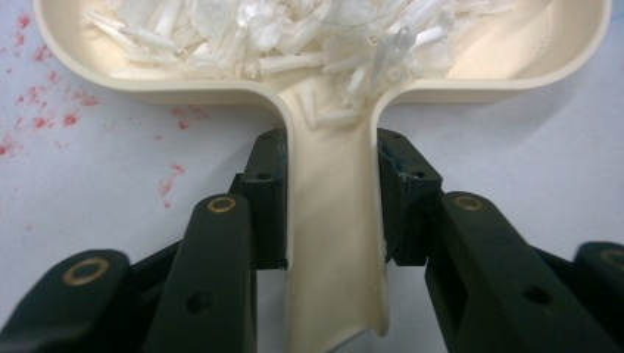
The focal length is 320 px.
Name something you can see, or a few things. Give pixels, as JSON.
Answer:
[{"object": "clear scraps", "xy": [293, 33]}]

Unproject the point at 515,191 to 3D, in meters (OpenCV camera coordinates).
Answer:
(0.071, 0.005, 0.111)

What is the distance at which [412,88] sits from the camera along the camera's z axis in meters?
0.091

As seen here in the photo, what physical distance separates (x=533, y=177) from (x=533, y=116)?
2.2cm

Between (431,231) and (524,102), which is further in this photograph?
(524,102)

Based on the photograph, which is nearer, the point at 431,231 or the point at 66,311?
the point at 66,311

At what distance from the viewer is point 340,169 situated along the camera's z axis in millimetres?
98

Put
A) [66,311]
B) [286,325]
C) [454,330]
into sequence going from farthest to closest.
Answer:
[286,325]
[454,330]
[66,311]

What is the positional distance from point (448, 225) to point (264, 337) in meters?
0.072

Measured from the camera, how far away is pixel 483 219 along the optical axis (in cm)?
6.3

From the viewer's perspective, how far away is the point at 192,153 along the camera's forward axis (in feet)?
0.360

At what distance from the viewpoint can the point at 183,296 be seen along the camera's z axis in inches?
1.77

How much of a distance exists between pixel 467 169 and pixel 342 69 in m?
0.056

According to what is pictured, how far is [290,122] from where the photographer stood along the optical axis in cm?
8.8

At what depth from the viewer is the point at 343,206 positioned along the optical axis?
0.315ft

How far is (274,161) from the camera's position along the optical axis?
0.251 feet

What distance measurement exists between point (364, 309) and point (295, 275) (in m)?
0.022

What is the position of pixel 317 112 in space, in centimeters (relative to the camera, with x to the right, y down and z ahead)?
(0.2, -2.0, 9.9)
